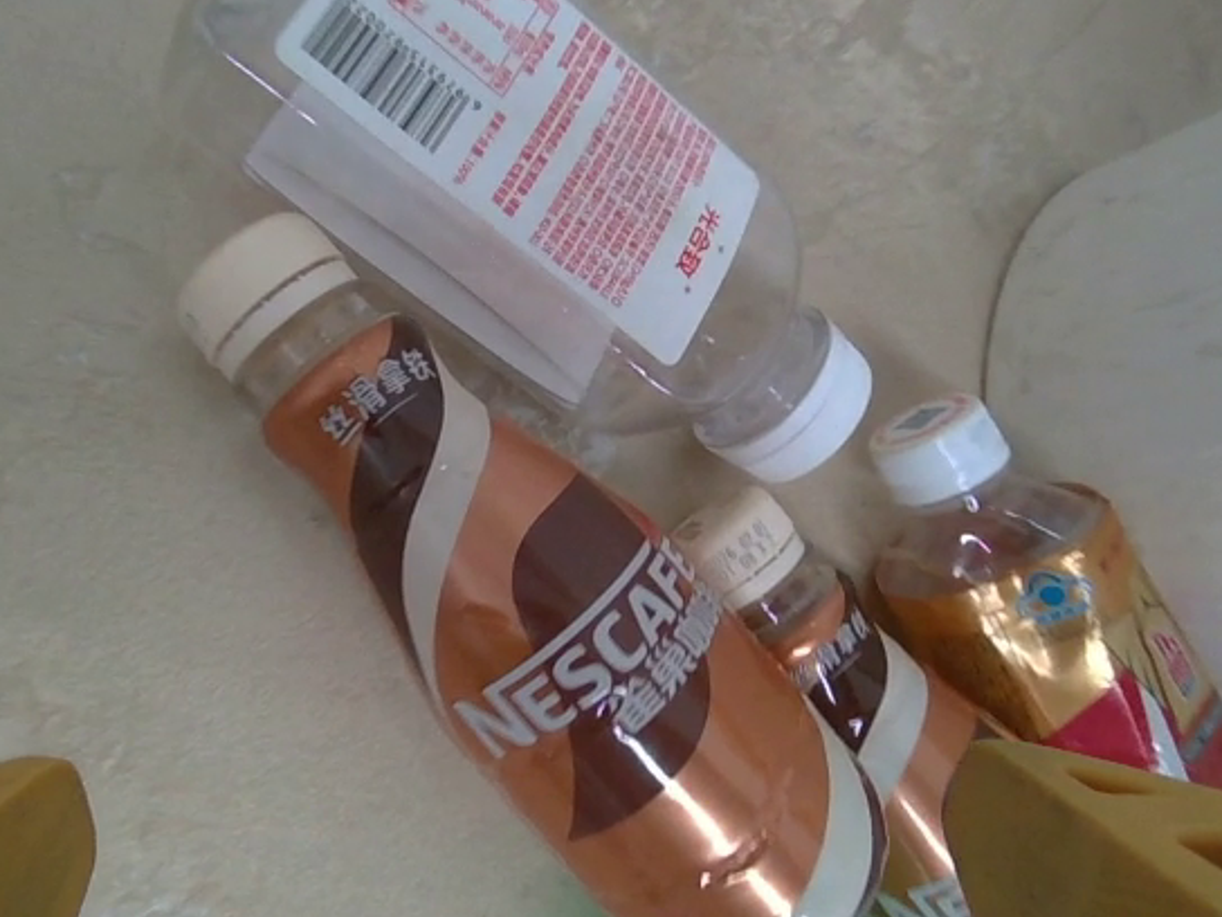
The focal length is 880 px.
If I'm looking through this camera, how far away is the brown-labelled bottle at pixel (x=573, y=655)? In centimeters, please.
That's 14.4 cm.
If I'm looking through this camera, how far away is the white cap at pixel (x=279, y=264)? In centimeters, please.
That's 15.4 cm.
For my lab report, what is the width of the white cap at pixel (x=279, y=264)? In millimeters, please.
I'd put it at 18 mm.
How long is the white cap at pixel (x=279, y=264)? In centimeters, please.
Best guess, 3.0 cm.
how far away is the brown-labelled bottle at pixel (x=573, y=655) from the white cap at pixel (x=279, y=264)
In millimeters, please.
About 84 mm apart.
